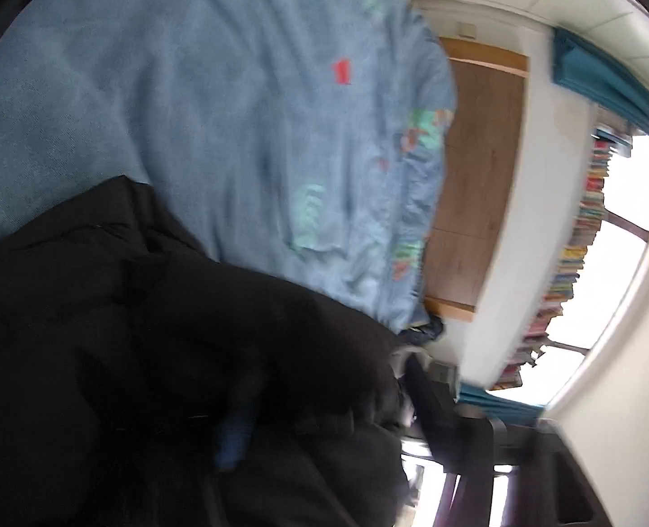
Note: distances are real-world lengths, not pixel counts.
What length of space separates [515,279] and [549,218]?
0.395m

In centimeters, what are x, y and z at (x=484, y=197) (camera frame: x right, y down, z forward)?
(75.9, -32.8, 114.7)

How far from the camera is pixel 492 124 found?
97.3cm

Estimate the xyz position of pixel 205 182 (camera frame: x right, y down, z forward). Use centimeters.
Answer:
(-6.9, -4.8, 14.8)

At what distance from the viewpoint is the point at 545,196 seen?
1.014 meters

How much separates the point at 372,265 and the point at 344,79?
47.0 cm

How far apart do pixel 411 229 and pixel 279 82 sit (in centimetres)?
90.5

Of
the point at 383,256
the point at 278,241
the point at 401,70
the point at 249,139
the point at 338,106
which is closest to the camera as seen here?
the point at 249,139

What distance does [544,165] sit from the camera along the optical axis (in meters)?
0.955

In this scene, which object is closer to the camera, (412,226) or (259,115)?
(259,115)

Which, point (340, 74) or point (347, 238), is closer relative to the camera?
point (340, 74)

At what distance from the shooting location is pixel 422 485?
140.3 centimetres

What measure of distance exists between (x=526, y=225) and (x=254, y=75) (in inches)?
56.25

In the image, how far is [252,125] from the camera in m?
0.171

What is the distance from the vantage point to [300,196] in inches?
10.19

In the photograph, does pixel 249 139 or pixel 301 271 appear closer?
pixel 249 139

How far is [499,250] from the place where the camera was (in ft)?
4.041

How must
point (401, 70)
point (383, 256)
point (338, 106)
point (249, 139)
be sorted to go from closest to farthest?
point (249, 139)
point (338, 106)
point (401, 70)
point (383, 256)

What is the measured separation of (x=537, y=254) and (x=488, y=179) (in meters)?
0.492

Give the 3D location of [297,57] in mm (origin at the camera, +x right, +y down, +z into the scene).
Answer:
(-24, -174, 186)

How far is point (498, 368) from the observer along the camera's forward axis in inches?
60.98

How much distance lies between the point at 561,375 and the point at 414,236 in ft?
6.023

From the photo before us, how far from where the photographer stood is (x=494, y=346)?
1.489m
